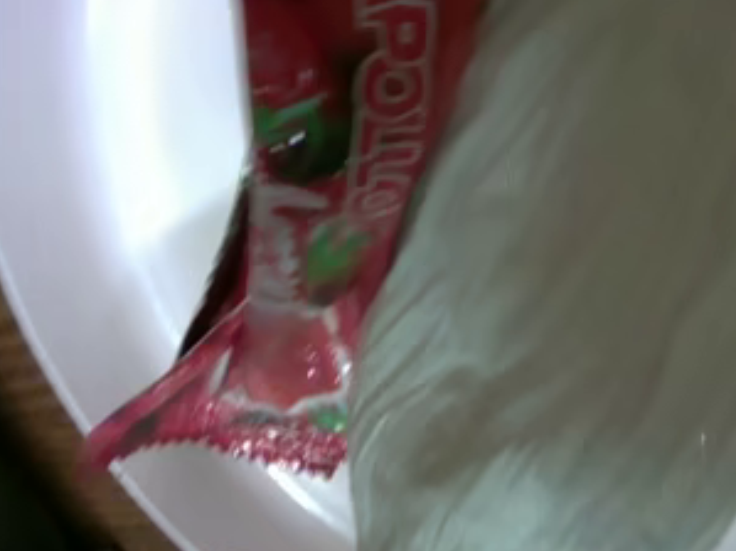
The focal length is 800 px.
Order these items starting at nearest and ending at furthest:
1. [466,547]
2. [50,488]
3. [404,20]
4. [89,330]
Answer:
[404,20]
[466,547]
[89,330]
[50,488]

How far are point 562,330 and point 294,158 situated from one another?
0.034 m

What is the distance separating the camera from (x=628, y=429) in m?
0.087

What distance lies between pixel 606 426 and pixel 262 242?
0.142 ft

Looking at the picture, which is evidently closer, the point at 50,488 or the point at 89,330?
the point at 89,330

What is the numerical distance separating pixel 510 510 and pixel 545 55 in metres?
0.051

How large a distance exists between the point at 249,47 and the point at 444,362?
1.66 inches

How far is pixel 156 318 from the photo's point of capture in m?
0.156

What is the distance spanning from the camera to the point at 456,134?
0.085 m

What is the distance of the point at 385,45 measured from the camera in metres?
0.074

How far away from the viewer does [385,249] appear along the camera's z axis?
0.310ft

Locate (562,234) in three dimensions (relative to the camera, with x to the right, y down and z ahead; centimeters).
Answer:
(2.1, -0.4, 8.5)

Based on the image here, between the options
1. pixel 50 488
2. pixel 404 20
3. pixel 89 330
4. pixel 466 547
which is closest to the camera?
pixel 404 20

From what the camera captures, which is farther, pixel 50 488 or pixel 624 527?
pixel 50 488

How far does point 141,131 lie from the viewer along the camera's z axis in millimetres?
141

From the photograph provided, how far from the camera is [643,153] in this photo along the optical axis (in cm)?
8.2

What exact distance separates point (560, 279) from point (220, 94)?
0.230ft

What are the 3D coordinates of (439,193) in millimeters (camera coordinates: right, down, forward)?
(8, -9, 89)

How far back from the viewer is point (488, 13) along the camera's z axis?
0.256 ft

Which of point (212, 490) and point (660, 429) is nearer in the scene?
point (660, 429)

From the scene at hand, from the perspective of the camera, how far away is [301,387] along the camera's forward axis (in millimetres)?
127

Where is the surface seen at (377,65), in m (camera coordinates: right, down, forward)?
(0.001, -0.019, 0.075)
